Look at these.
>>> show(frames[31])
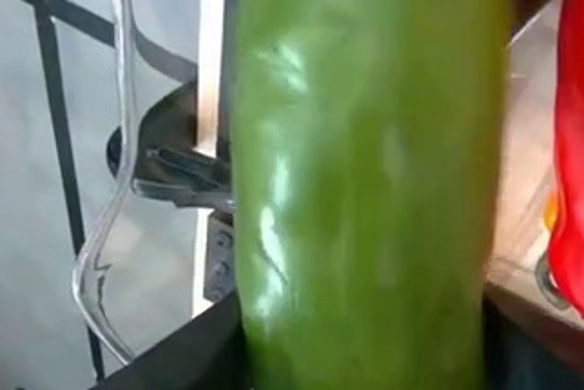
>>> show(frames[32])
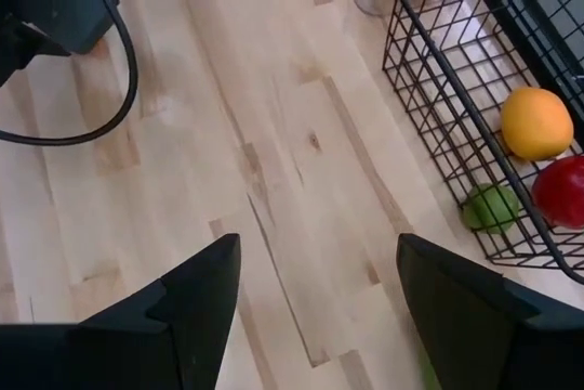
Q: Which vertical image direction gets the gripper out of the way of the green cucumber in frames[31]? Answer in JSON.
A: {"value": "down"}
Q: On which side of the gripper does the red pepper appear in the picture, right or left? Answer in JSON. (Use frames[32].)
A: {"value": "right"}
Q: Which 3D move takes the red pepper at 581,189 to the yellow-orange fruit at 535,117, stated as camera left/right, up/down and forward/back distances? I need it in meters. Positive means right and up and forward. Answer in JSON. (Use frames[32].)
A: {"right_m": -0.019, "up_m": 0.069, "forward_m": 0.029}
